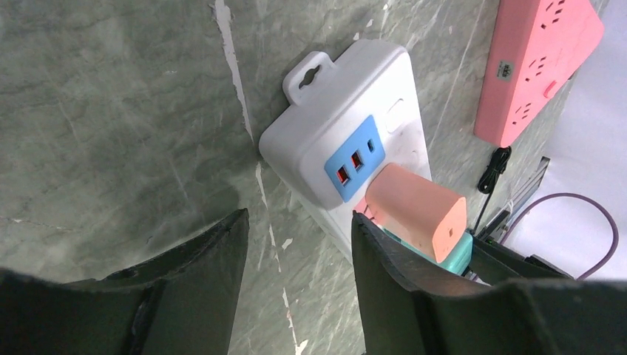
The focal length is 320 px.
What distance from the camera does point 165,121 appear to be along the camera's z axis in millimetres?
116

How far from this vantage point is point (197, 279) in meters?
0.083

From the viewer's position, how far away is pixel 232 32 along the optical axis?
4.68 inches

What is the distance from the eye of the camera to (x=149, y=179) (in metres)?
0.121

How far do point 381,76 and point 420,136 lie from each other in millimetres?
59

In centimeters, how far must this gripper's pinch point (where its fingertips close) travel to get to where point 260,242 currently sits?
4.1

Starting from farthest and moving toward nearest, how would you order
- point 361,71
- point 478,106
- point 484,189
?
point 484,189
point 478,106
point 361,71

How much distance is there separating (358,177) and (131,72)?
0.103 meters

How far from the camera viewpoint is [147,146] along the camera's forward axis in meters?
0.116

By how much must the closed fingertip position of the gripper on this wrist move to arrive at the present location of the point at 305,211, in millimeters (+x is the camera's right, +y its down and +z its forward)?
(2, 2, 44)

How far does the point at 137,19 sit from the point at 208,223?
0.087 metres

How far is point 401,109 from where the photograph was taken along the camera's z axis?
0.158 meters

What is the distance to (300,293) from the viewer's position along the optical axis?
0.231 meters

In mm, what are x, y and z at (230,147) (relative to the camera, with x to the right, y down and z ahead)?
(-36, -14, 139)

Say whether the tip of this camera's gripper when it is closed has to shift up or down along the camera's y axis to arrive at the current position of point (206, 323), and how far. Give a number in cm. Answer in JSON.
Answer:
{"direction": "down", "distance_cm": 2.4}

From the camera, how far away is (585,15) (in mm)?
259

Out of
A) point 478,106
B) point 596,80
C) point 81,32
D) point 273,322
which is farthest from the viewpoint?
point 596,80

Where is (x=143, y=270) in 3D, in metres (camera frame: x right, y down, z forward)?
(-0.042, 0.023, 0.079)

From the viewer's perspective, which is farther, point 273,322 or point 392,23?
point 273,322

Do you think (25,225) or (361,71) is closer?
(25,225)

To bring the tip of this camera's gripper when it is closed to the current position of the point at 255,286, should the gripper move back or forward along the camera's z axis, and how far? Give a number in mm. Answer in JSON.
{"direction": "forward", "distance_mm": 43}

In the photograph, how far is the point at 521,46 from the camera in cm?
24.3

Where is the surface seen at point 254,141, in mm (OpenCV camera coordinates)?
(-27, -17, 147)

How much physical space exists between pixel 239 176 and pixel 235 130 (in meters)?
0.023

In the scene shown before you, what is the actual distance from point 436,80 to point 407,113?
8.6 centimetres
